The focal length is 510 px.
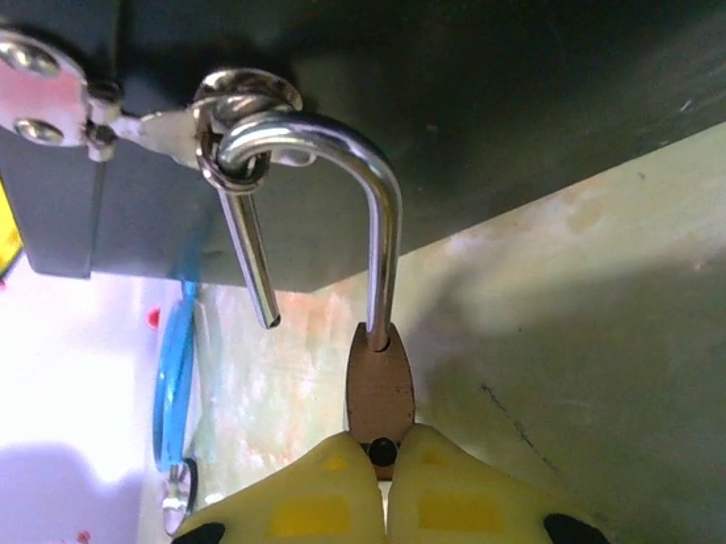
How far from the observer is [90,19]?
0.06 m

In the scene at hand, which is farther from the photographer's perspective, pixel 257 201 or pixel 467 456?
pixel 257 201

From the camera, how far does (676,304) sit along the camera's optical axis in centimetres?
6.9

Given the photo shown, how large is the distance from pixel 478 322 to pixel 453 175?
0.106ft

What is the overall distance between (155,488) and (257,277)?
1.475 ft

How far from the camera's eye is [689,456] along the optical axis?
0.07 m

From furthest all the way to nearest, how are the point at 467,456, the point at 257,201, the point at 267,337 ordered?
the point at 267,337, the point at 257,201, the point at 467,456

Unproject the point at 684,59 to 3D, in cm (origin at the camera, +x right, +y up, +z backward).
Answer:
(3.8, 2.5, -5.9)

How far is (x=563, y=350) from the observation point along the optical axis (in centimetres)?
8.5

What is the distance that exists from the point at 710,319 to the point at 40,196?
0.394ft

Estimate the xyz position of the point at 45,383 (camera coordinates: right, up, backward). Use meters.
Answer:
(-0.359, -0.126, -0.584)

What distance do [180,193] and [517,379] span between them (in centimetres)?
7.4

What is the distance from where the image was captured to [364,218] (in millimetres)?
114

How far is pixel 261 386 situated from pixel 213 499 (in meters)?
0.09

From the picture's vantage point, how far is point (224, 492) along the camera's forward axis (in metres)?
0.26

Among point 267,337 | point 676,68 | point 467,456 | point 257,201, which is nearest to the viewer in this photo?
point 676,68

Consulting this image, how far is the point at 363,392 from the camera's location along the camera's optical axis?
3.96 inches

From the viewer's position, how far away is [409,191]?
96 mm

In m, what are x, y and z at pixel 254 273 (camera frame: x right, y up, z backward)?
(-0.019, 0.000, -0.090)

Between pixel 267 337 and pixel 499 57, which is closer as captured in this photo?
pixel 499 57

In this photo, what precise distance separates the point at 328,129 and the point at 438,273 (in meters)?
0.06

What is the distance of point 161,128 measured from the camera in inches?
2.93

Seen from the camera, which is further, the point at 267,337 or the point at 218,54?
the point at 267,337
